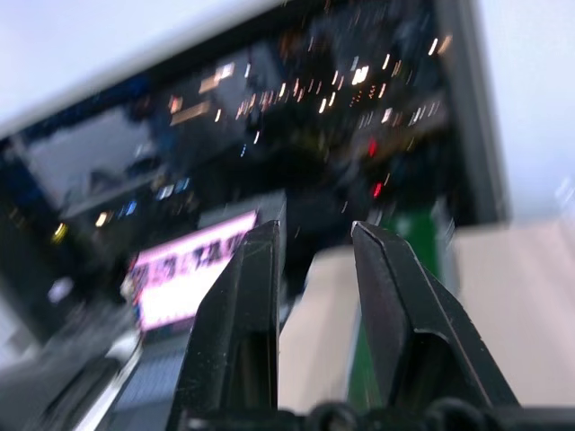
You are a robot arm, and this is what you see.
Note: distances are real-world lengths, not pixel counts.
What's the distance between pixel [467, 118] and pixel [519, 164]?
approx. 12.3 centimeters
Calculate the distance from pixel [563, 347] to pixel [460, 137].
approx. 45.9 centimeters
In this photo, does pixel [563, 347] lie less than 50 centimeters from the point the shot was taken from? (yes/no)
yes
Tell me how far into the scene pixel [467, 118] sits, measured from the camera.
approx. 61.6 centimeters
